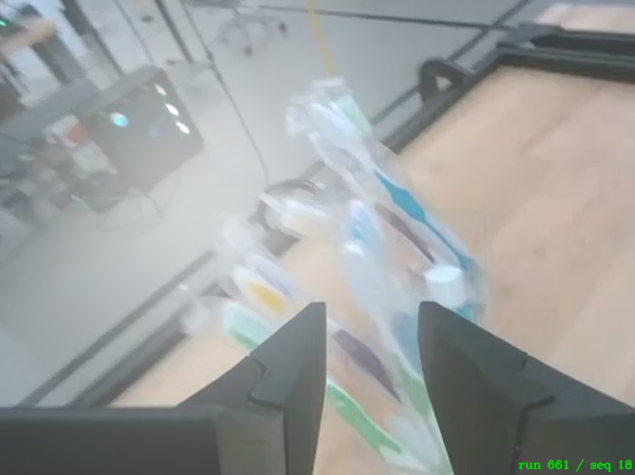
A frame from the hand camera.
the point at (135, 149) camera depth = 2.3 m.
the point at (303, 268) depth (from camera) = 0.4 m.
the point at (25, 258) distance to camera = 2.3 m.
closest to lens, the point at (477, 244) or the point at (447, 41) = The point at (477, 244).
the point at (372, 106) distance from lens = 2.2 m.
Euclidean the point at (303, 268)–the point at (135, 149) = 2.1 m.
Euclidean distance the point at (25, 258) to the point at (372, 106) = 2.0 m.
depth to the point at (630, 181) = 0.4 m.
